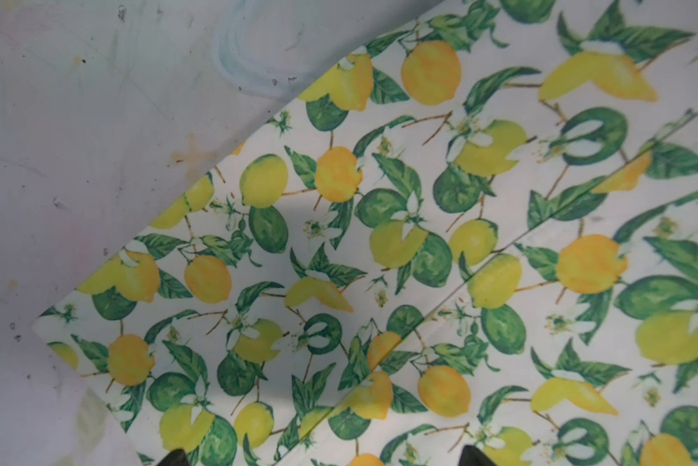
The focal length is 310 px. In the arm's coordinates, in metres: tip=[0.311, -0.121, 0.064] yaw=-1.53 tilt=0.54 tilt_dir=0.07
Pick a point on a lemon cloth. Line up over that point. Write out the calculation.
Lemon cloth: at (467, 256)
Spot straight below the gripper: (326, 392)
Gap right in the image ≈ 0.068 m
Gap up in the image ≈ 0.060 m
Image right, in the arm's axes = (cos(yaw), sin(yaw)) = (cos(-1.53), sin(-1.53)) = (0.041, -0.999)
Image up, in the arm's axes = (-sin(yaw), cos(yaw)) = (0.999, 0.041)
Move = gap right * image right + gap up * image up = 0.068 * (0.041, -0.999) + 0.060 * (0.999, 0.041) = (0.063, -0.065) m
New position = tip + move = (0.311, -0.121) + (0.063, -0.065) = (0.374, -0.186) m
Length of the move = sqrt(0.063^2 + (-0.065)^2) = 0.091 m
Lined up before moving (within 0.02 m)? 0.091 >= 0.02, so no
